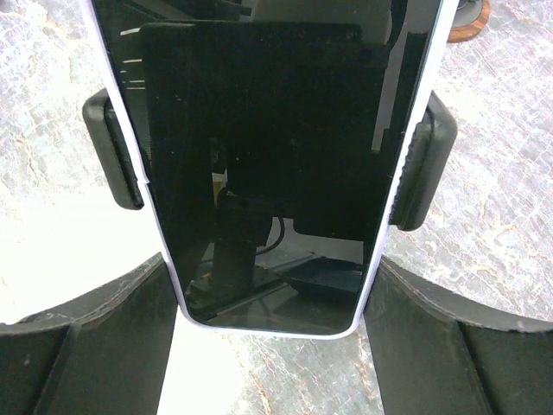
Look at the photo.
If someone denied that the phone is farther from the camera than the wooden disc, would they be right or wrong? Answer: right
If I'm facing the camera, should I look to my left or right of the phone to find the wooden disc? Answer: left
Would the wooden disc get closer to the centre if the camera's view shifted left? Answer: no
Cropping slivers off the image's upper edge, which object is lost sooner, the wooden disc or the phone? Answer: the wooden disc
